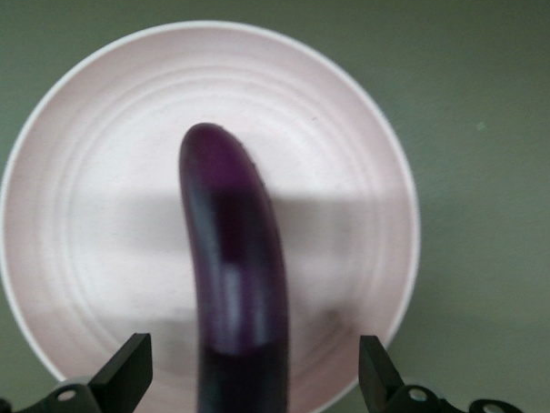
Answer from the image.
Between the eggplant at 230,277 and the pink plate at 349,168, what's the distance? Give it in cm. around 8.1 centimetres
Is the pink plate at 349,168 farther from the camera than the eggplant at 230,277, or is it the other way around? the pink plate
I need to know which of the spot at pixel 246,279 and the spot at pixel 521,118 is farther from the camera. the spot at pixel 521,118
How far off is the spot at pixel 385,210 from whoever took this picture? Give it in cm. around 17.1 centimetres
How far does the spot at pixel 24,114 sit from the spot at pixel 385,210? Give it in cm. around 20.0 centimetres
